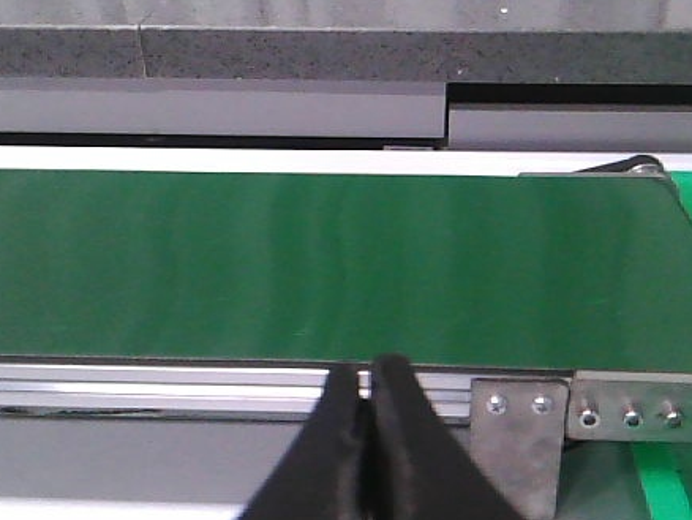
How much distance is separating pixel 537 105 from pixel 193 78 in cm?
26.2

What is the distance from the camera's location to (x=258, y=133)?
605mm

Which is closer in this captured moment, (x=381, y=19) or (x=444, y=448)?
(x=444, y=448)

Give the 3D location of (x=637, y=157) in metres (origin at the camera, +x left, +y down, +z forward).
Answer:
(-0.157, -0.055, 0.414)

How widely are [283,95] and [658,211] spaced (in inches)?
12.15

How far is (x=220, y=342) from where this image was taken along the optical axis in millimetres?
292

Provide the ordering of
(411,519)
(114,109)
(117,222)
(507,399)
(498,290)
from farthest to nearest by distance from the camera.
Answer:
(114,109), (117,222), (498,290), (507,399), (411,519)

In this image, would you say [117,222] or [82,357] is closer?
[82,357]

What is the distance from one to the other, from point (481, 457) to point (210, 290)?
12.5 centimetres

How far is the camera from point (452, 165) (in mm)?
574

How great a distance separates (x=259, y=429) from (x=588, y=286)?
155 millimetres

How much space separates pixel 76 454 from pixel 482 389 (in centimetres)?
18.1

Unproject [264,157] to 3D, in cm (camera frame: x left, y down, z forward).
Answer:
(6.3, -7.9, 59.5)

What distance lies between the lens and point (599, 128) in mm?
585

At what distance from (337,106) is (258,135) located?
6.8 cm

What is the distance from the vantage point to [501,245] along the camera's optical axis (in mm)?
344

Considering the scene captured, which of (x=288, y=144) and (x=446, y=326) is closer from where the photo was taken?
(x=446, y=326)

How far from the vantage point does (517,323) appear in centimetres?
29.7

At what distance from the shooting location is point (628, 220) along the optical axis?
0.36 metres

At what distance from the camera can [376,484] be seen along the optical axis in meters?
0.09

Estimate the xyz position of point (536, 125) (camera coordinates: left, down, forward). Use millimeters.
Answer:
(-146, -103, 588)

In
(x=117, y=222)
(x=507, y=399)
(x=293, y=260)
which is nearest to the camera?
(x=507, y=399)

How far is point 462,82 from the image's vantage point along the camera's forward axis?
55.8 centimetres
